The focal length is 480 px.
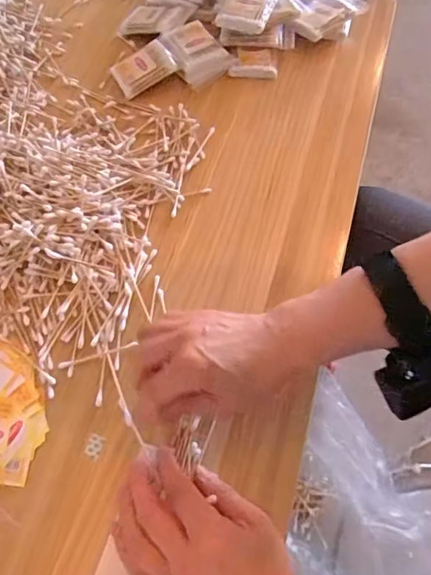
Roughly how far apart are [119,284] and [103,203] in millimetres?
89

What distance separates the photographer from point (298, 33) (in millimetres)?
633

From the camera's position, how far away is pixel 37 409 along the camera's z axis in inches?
16.91

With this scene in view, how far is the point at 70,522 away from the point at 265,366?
0.20 metres

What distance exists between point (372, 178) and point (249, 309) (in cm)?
83.9

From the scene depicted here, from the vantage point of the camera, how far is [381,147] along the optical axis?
4.042 feet

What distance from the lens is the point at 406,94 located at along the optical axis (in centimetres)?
127.7

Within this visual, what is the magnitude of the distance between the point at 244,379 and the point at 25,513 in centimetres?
21.2

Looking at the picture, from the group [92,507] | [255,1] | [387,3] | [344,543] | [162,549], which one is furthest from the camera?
[344,543]

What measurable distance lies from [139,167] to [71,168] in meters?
0.08

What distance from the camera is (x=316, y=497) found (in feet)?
3.17

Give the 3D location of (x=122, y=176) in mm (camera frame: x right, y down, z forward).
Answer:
(-104, -124, 511)

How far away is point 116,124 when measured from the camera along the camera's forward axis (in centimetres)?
55.3

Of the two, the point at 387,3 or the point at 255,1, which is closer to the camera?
the point at 255,1

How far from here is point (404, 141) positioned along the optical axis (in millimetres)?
1245

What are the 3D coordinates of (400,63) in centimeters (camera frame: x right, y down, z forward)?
(49.8, -60.9, 127.4)

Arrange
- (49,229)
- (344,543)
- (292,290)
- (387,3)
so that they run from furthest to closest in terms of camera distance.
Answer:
(344,543) → (387,3) → (292,290) → (49,229)

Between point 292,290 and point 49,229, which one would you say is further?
point 292,290

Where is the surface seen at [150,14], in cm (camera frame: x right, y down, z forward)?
(-9.1, -38.8, 62.5)

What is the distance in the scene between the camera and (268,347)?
1.230 feet

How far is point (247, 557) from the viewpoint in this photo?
0.36 metres

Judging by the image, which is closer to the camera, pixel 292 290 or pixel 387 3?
pixel 292 290

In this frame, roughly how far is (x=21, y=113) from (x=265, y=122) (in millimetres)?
302
